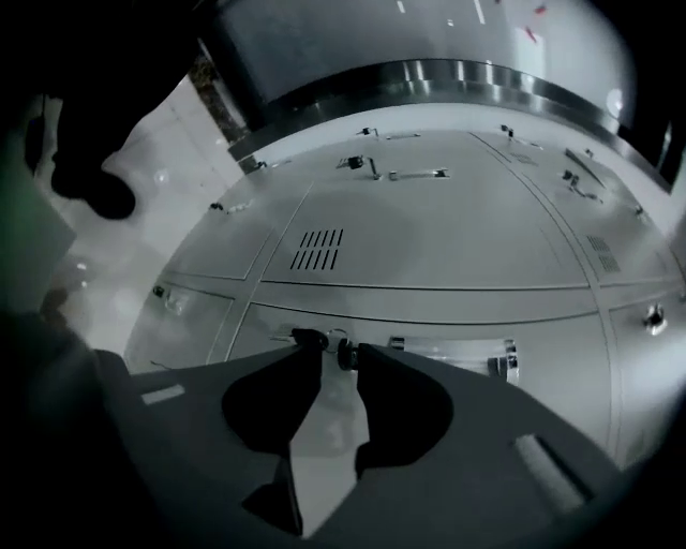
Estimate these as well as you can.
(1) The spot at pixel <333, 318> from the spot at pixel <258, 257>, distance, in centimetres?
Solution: approximately 16.0 cm
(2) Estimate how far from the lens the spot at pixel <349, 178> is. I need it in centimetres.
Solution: approximately 30.1 cm
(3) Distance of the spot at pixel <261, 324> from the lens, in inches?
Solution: approximately 6.4 in
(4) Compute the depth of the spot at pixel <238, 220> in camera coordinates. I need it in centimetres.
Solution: approximately 34.1 cm
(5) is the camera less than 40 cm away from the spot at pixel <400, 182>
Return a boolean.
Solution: true
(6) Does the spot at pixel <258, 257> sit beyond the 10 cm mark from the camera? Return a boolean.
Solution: true
